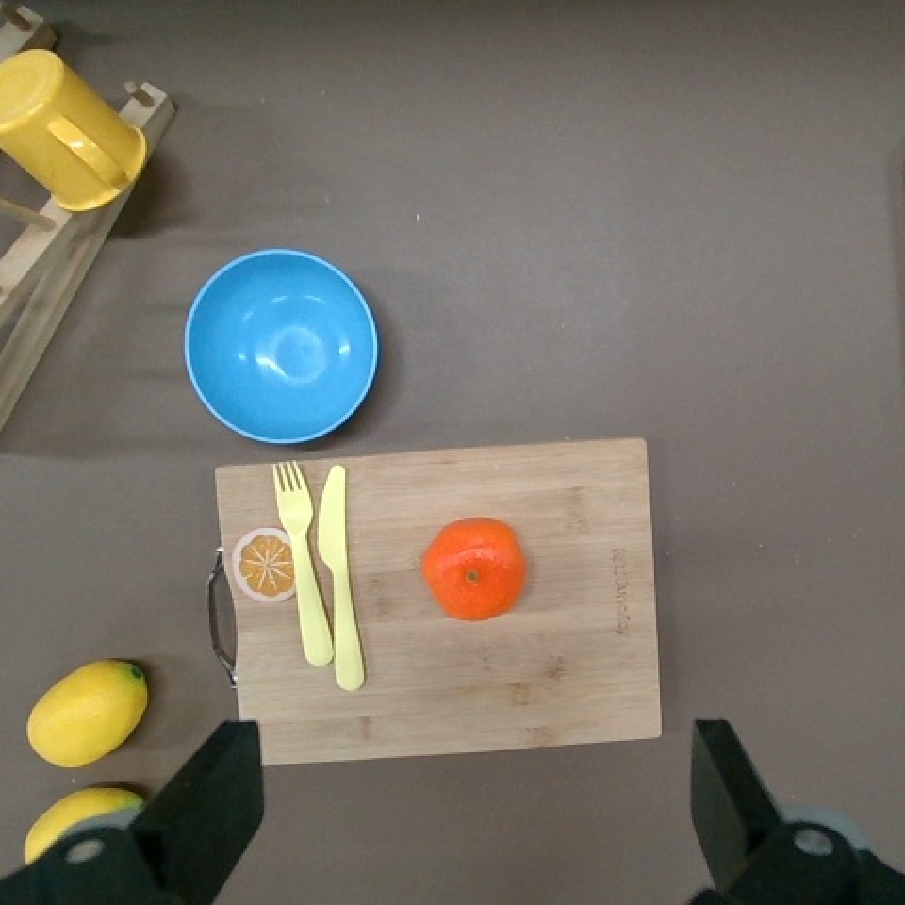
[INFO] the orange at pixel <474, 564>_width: 2.6 inches
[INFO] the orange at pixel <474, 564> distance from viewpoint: 19.7 inches
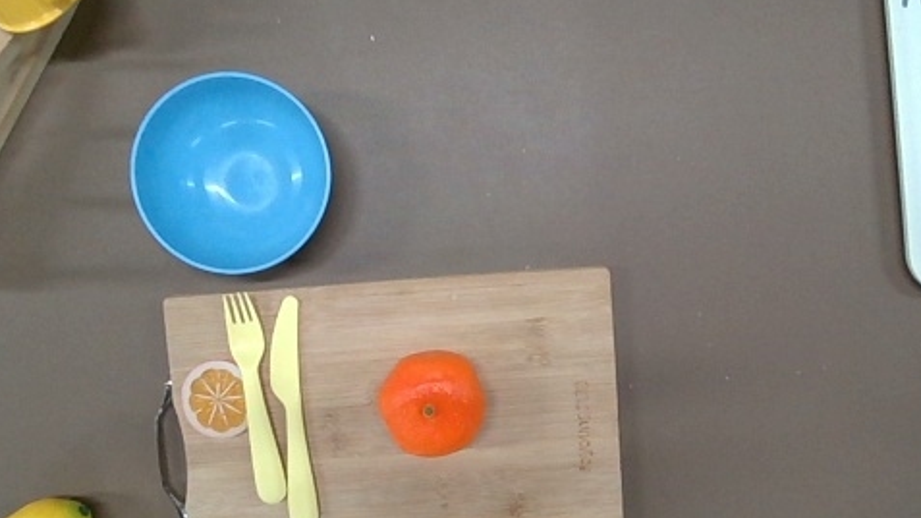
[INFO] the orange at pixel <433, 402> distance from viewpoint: 19.5 inches
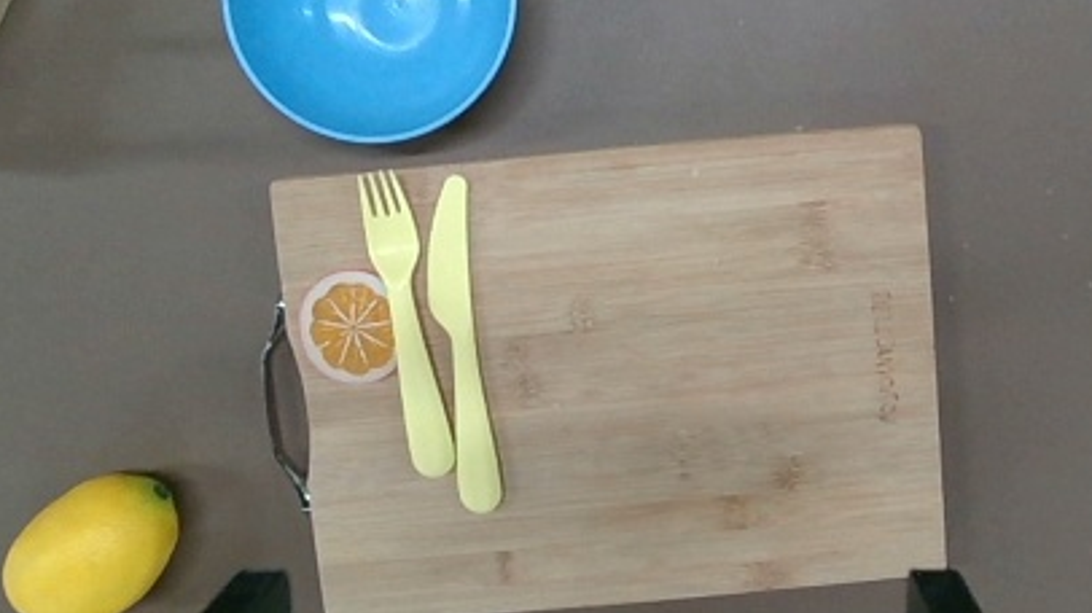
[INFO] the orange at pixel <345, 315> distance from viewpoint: 20.7 inches
